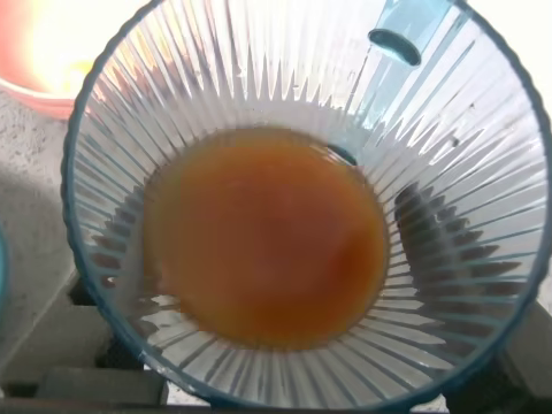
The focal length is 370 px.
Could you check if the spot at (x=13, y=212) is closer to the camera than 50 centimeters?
yes

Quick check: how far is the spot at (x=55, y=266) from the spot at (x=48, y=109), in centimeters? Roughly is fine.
12 centimeters

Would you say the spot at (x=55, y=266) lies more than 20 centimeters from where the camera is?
yes

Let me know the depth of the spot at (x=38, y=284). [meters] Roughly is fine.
0.26 meters

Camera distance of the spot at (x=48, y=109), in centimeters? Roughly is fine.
27 centimeters

